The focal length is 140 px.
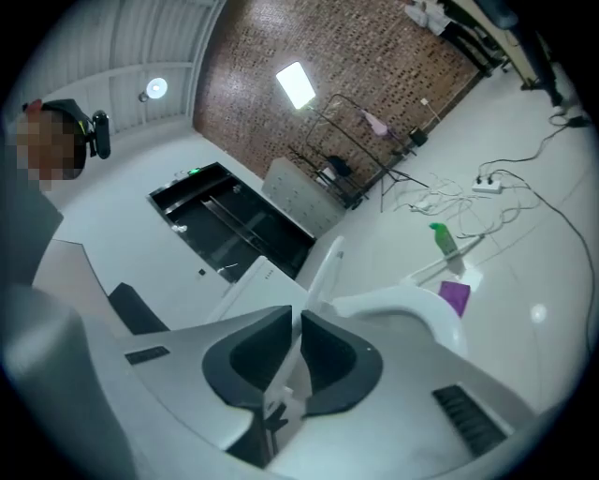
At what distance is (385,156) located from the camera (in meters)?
2.02

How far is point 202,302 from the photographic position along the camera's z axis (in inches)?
69.74

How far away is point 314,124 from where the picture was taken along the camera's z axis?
2.21 metres

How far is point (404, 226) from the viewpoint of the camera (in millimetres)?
984

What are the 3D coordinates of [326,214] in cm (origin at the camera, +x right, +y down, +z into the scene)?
(65.9, -49.6, 289.0)

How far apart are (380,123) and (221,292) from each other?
11.441 ft

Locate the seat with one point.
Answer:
[402,305]

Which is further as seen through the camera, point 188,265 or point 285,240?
point 285,240

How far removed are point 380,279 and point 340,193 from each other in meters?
2.09

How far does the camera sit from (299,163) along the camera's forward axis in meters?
2.87

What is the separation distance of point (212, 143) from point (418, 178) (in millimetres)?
4931

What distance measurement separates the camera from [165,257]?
176.3cm

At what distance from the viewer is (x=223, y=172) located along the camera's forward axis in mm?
3172

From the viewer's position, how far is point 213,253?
2.31m

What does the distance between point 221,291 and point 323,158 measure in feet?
9.90

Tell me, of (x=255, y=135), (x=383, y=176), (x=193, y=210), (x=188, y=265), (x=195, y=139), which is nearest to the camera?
(x=188, y=265)

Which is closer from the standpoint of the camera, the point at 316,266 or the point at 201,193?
the point at 316,266

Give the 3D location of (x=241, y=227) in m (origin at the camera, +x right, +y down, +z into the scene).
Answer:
(-1.121, -0.220, 2.838)
